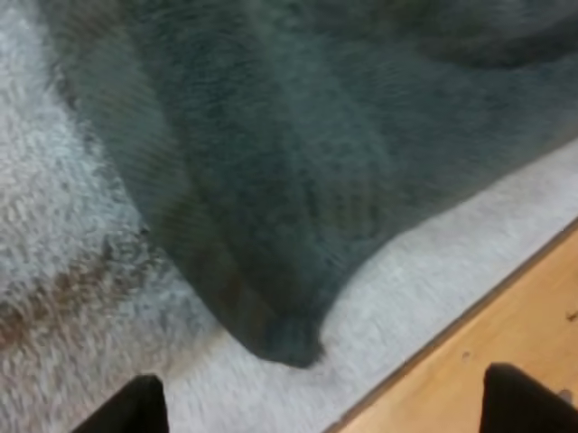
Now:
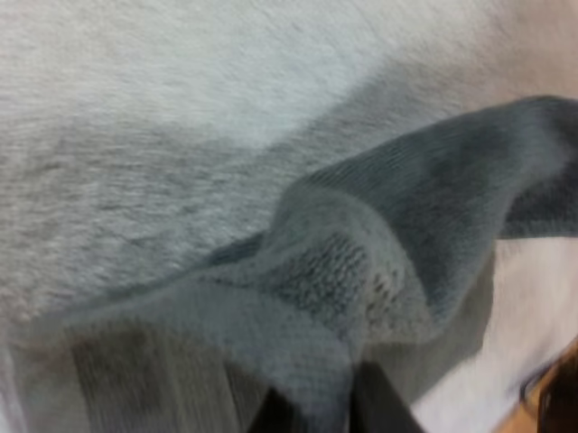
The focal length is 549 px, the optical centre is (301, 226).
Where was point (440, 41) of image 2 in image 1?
out of view
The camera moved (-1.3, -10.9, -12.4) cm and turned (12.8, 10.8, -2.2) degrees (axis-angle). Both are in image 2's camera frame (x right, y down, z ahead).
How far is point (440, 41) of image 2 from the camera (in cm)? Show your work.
Same point in image 1: out of view, so can't triangulate
Depth: about 30.0 cm
